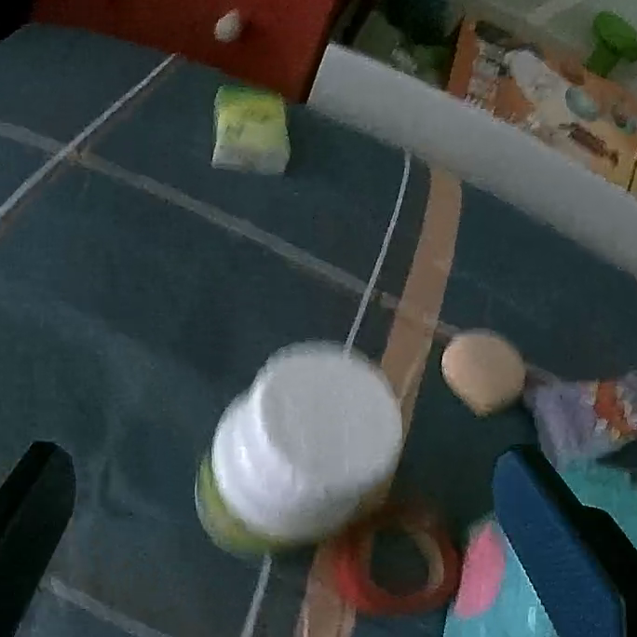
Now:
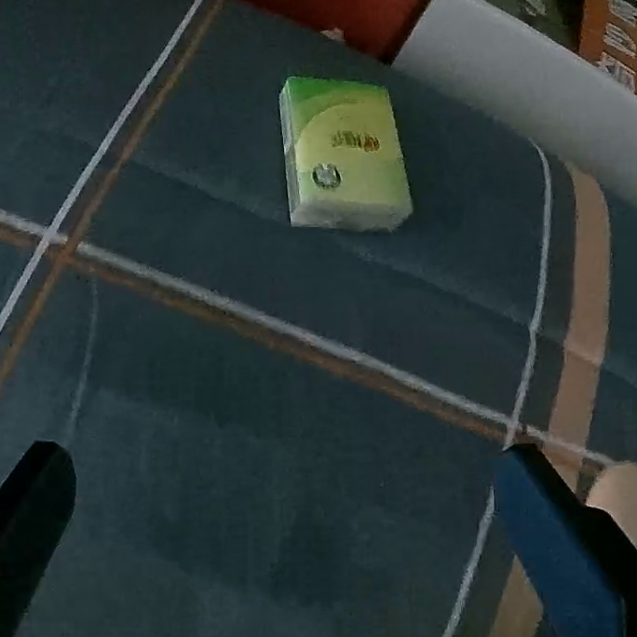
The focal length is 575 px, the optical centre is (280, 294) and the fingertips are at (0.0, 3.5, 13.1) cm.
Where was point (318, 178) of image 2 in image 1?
[229, 129]
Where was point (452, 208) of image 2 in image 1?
[329, 167]
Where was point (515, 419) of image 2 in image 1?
[371, 285]
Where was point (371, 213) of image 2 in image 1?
[264, 155]
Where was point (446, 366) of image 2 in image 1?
[318, 243]
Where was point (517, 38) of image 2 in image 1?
[391, 82]
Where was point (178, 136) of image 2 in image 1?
[148, 115]
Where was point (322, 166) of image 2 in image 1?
[233, 124]
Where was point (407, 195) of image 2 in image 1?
[287, 143]
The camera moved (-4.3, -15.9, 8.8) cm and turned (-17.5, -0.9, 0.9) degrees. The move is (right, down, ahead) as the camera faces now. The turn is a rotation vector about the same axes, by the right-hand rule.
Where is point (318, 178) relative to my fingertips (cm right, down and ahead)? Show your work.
In image 1: (229, 129)
Lens distortion: small
Corrected for the turn = (229, 129) rotated by (17.5, 0.9, -0.9) degrees = (227, -85)
Parallax in y = -85 - 178 = -263 px
Pixels from centre = -85 - 294 = -379 px
Depth = (focal length * move down - pixels from centre * move ahead) / parallax = (575 * (-15.9) - (-379) * 8.8) / (-263) = (-9142.5 - (-3335.2)) / (-263) = -5807.3 / (-263) = 22.1 cm
Right of the camera = (x - centre x) * depth / focal length = (318 - 280) * 22.1 / 575 = 1.5 cm
Down from the camera = (y - centre y) * depth / focal length = (178 - 294) * 22.1 / 575 = -4.5 cm
From the fingertips = (right, down, depth) - fingertips = (1.5, -4.5, 22.1) - (0.0, 3.5, 13.1) = (1.5, -8.0, 9.0) cm
Between the fingers? no
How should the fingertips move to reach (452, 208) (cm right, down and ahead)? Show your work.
In image 1: (329, 167)
Lens distortion: small
Corrected for the turn = (329, 167) rotated by (17.5, 0.9, -0.9) degrees = (341, -39)
Parallax in y = -39 - 208 = -247 px
Pixels from centre = -39 - 294 = -333 px
Depth = (focal length * move down - pixels from centre * move ahead) / parallax = (575 * (-15.9) - (-333) * 8.8) / (-247) = (-9142.5 - (-2930.4)) / (-247) = -6212.1 / (-247) = 25.2 cm
Right of the camera ~ 7.8 cm
Down from the camera ~ -3.9 cm
From the fingertips = (right, down, depth) - fingertips = (7.8, -3.9, 25.2) - (0.0, 3.5, 13.1) = (7.8, -7.4, 12.1) cm
Between the fingers? no
